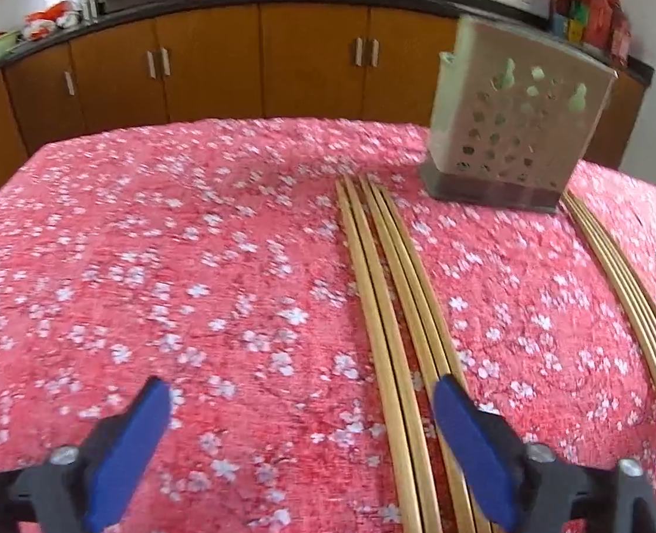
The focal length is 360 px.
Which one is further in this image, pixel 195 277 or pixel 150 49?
pixel 150 49

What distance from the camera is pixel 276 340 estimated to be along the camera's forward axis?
0.170 meters

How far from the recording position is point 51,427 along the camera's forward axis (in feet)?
0.395

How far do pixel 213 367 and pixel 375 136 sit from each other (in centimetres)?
27.5

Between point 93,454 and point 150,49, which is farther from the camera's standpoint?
point 150,49

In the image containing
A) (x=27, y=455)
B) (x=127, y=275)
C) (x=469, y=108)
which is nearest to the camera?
(x=27, y=455)

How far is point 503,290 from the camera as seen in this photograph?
0.205 meters

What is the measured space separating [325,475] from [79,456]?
0.314ft

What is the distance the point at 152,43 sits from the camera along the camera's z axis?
1.008 m

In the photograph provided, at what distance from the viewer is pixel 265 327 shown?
0.175 m

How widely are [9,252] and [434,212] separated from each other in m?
0.333

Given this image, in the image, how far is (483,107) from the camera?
0.701 ft

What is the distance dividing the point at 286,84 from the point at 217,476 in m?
1.338

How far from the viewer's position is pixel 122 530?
0.315ft

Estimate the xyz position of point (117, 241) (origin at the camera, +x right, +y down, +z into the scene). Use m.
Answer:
(-0.141, -0.019, 0.214)

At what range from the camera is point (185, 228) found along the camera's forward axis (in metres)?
0.227

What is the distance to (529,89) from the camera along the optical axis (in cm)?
19.8

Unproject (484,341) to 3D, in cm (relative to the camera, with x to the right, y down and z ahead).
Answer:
(8.4, 3.9, 17.7)

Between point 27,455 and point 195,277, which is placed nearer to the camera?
point 27,455

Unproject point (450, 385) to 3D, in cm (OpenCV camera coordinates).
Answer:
(3.7, 3.5, 10.0)

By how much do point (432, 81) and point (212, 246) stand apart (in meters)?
1.334

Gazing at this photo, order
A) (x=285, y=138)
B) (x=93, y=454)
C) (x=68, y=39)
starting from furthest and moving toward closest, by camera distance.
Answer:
(x=68, y=39) > (x=285, y=138) > (x=93, y=454)

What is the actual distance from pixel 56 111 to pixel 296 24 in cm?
104.5
